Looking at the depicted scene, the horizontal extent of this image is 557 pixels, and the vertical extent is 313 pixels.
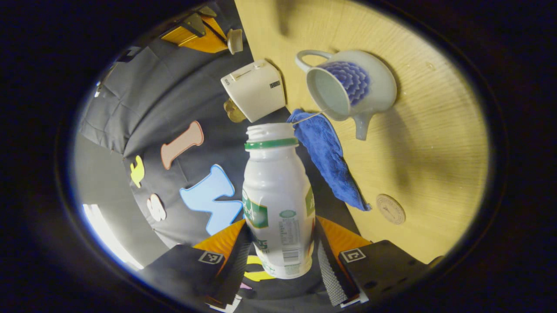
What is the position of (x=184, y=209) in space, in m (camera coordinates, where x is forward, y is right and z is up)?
(0.576, -0.506, -0.310)

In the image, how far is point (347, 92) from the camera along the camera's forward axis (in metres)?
0.081

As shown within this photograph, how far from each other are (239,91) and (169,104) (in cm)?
66.5

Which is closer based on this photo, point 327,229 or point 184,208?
point 327,229

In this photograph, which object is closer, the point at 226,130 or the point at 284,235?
the point at 284,235

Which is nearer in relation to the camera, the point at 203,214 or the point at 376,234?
the point at 376,234

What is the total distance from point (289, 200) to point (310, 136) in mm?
354

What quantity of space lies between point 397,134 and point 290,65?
283mm

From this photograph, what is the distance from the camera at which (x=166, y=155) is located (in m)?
0.594

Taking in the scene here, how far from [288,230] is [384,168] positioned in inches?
8.61

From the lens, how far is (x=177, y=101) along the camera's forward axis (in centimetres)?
59.9

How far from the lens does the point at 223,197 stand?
21.78 inches

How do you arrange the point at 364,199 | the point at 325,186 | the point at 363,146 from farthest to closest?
the point at 325,186 → the point at 364,199 → the point at 363,146

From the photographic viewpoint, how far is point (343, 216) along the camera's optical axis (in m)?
0.532

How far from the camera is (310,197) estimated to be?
0.097 metres

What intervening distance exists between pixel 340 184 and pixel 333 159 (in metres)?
0.088

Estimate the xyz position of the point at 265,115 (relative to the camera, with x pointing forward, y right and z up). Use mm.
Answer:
(563, -56, 208)

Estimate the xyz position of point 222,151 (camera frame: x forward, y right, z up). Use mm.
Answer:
(565, -245, 36)

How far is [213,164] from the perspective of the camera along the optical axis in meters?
0.564

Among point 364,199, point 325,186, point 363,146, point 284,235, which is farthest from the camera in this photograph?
point 325,186

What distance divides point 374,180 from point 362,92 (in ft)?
0.817

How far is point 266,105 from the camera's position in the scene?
450 mm

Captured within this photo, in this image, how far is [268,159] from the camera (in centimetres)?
8.8
